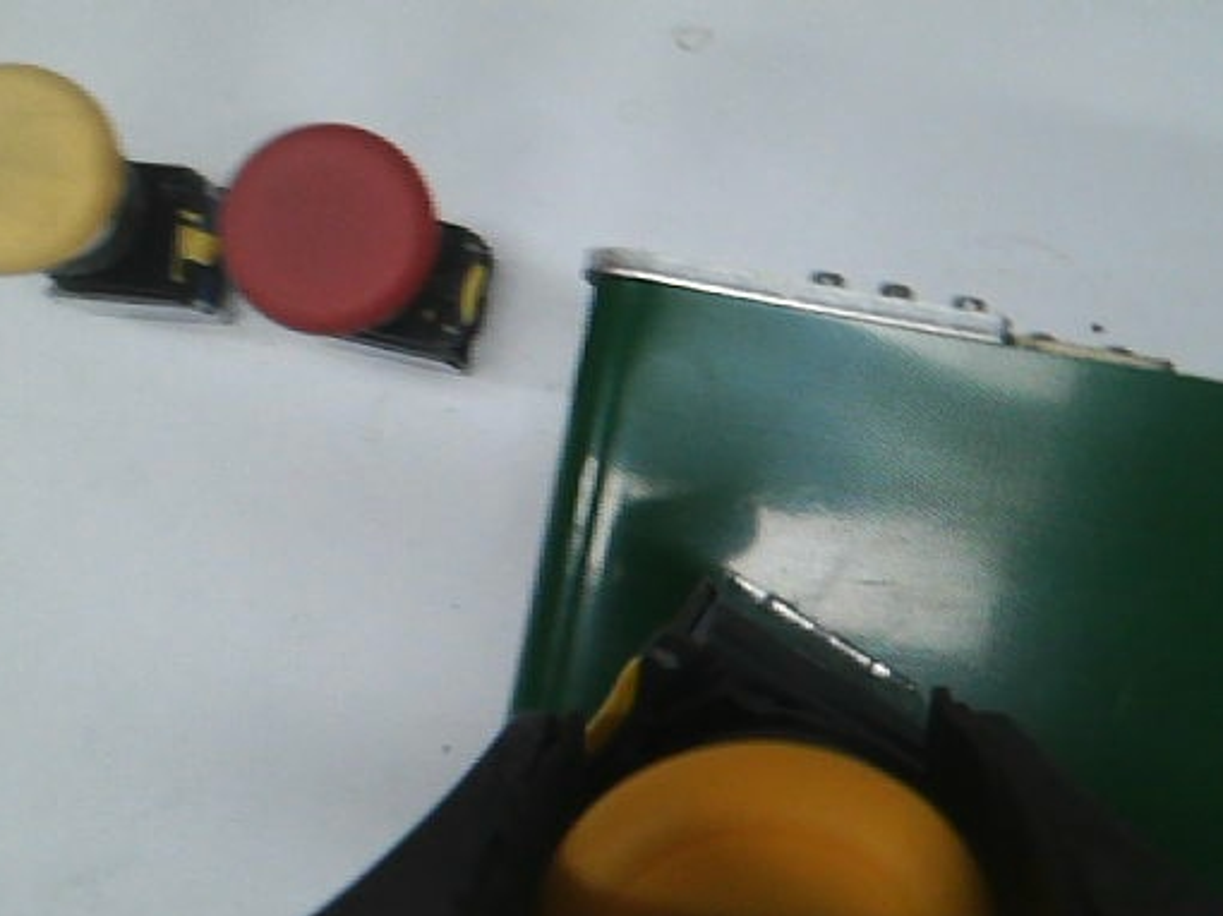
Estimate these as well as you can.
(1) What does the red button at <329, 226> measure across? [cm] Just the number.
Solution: 3.9
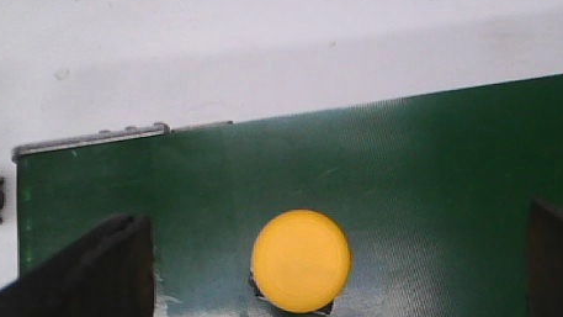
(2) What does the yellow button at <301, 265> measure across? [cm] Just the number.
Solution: 3.6
